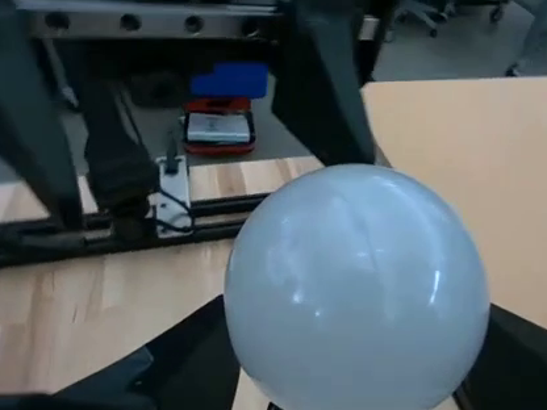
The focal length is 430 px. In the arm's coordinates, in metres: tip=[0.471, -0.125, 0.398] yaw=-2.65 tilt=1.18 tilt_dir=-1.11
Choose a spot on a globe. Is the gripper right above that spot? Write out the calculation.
Globe: pixel (358, 300)
Spot straight below the gripper: (353, 308)
Offset right in the picture ≈ -0.003 m
Offset up in the picture ≈ -0.019 m
Picture right, in the arm's axes = (cos(yaw), sin(yaw)) = (cos(-2.65), sin(-2.65)) = (-0.882, -0.472)
Picture up, in the arm's axes = (-sin(yaw), cos(yaw)) = (0.472, -0.882)
Move = offset right × picture right + offset up × picture up = -0.003 × (-0.882, -0.472) + (-0.019) × (0.472, -0.882) = (-0.006, 0.018) m
New position = tip + move = (0.471, -0.125) + (-0.006, 0.018) = (0.465, -0.107) m
Distance to move = √((-0.006)² + 0.018²) = 0.019 m
Lined up (within 0.02 m)? 0.019 < 0.02, so yes
